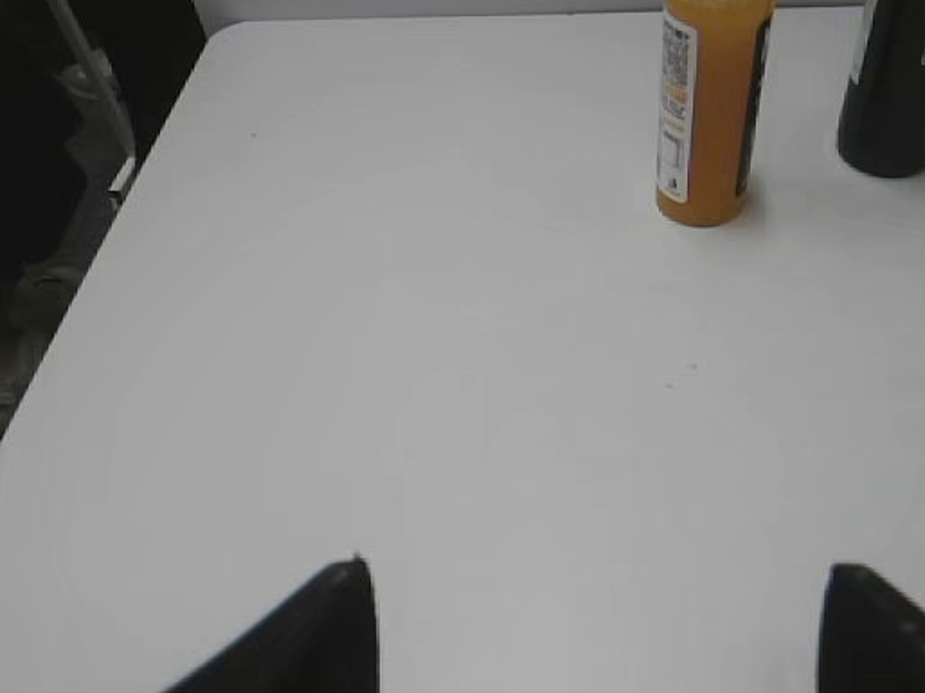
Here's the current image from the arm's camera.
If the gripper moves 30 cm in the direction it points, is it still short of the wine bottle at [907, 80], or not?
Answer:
Yep.
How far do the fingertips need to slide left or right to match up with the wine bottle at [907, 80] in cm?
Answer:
right by 17.0
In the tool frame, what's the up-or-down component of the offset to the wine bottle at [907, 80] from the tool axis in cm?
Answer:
up by 6.0
